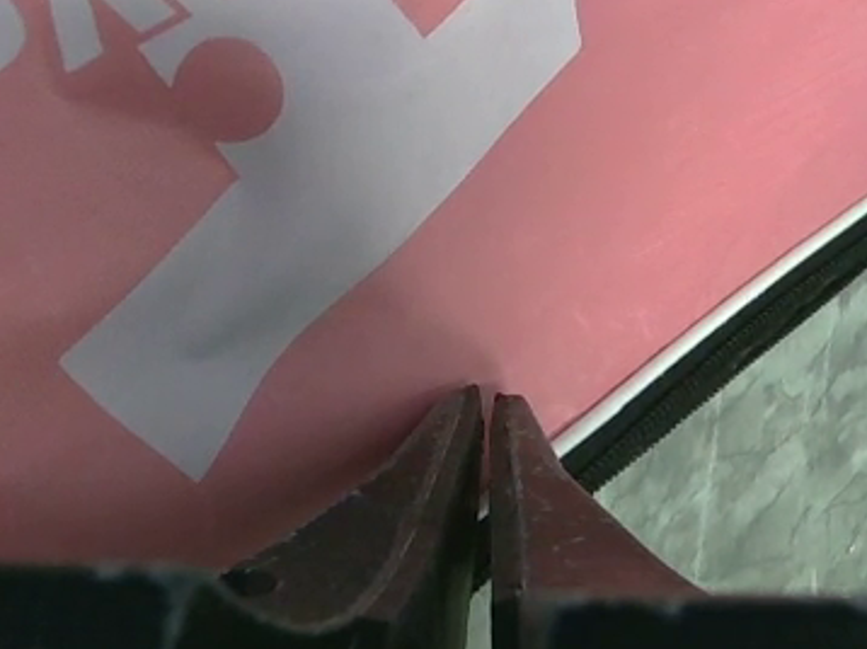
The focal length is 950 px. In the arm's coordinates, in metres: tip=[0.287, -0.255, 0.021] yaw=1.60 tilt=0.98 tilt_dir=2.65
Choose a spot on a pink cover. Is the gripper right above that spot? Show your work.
Pink cover: at (240, 83)
Spot straight below the gripper: (482, 414)
Gap right in the picture ~ -0.042 m
Gap up in the picture ~ 0.046 m
Picture right, in the arm's axes = (cos(yaw), sin(yaw)) = (cos(1.60), sin(1.60)) = (-0.029, 1.000)
Picture up, in the arm's axes = (-sin(yaw), cos(yaw)) = (-1.000, -0.029)
Move = gap right * picture right + gap up * picture up = -0.042 * (-0.029, 1.000) + 0.046 * (-1.000, -0.029) = (-0.045, -0.043) m
Target = tip + move = (0.287, -0.255) + (-0.045, -0.043) = (0.242, -0.298) m
Length of the move = sqrt((-0.045)**2 + (-0.043)**2) = 0.062 m
Lined up (within 0.02 m)? 0.062 >= 0.02, so no
